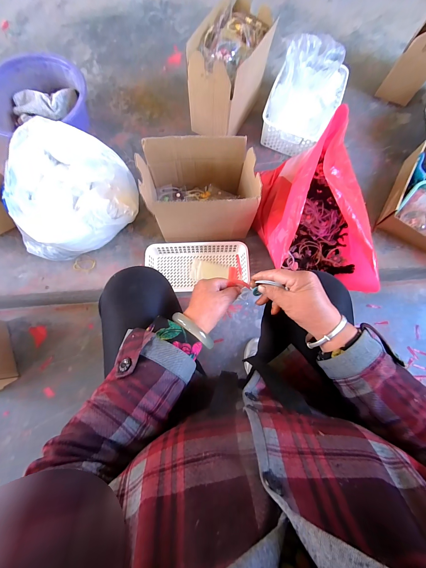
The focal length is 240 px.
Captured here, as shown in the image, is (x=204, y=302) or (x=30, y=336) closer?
(x=204, y=302)

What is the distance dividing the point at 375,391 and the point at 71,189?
713 millimetres

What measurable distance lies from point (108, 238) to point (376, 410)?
64.6 centimetres

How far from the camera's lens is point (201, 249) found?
2.143 feet

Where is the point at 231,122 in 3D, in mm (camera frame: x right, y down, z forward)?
(53, -451, 668)

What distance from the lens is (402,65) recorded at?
723 mm

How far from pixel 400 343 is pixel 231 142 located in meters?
0.848

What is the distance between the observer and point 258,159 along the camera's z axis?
30.63 inches

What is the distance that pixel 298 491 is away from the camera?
0.180 meters

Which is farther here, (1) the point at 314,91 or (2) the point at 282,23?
(2) the point at 282,23

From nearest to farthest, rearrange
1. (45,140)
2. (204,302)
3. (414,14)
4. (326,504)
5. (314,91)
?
(326,504)
(204,302)
(45,140)
(314,91)
(414,14)

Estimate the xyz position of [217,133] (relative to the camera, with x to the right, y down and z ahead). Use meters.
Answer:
(0.014, -0.448, 0.710)

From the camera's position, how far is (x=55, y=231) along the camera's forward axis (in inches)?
21.84

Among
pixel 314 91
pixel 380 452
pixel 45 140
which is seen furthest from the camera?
pixel 314 91

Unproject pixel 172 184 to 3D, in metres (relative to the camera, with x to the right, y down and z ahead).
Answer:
(-0.105, -0.260, 0.625)

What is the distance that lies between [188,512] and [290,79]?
3.142 feet

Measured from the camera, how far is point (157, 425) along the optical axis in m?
0.299

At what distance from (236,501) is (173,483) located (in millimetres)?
55

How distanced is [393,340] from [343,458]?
79.8 cm

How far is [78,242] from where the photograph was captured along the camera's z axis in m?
0.565

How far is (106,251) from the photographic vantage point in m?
0.670

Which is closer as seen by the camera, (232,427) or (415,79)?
(232,427)

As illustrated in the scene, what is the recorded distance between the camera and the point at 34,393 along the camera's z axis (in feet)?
2.457
